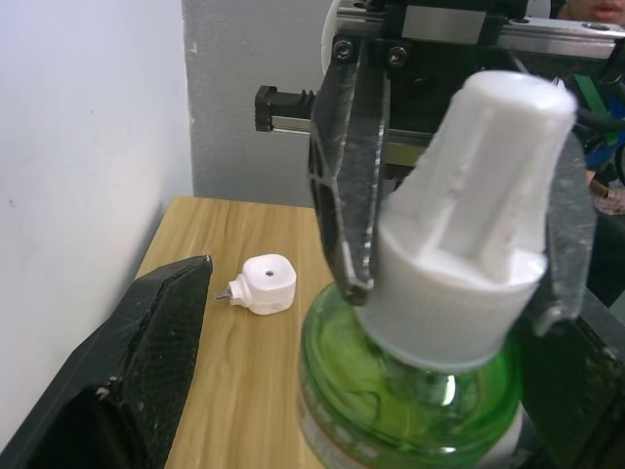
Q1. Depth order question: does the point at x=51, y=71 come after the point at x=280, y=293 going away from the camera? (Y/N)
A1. N

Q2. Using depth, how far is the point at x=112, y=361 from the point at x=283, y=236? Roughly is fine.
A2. 478 millimeters

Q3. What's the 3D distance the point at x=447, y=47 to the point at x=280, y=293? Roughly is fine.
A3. 340 millimeters

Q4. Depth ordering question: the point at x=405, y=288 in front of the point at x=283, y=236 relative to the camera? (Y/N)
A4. Y

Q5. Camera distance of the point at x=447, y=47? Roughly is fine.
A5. 102 millimeters

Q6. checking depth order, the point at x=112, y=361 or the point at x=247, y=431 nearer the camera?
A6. the point at x=112, y=361

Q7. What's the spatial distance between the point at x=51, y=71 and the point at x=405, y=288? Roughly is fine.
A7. 316 millimeters

